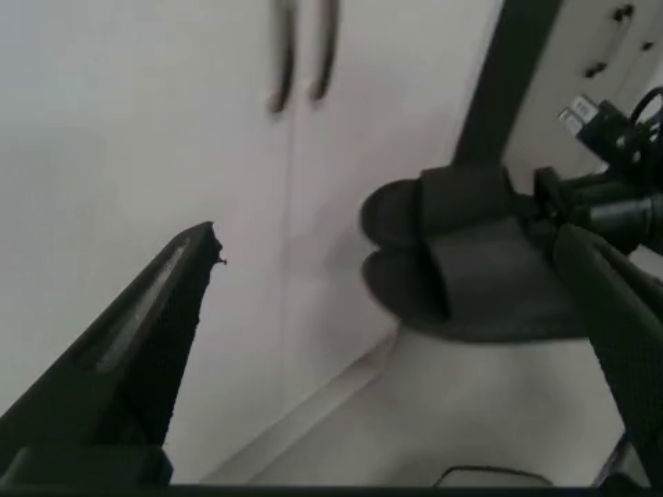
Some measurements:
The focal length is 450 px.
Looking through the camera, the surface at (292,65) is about 27.9 cm away.
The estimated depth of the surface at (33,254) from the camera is 21.2 cm.
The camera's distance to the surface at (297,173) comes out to 32.5 cm.
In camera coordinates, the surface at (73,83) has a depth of 19.4 cm.
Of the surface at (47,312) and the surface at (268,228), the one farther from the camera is the surface at (268,228).
